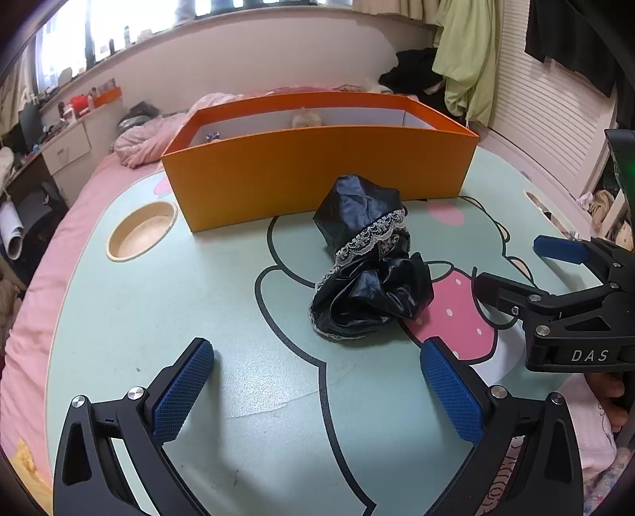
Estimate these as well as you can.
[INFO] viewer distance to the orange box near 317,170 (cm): 14.7
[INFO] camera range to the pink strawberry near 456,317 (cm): 12.5
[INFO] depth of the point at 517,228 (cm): 17.2
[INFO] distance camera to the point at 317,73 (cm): 96.4
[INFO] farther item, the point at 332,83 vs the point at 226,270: point at 332,83
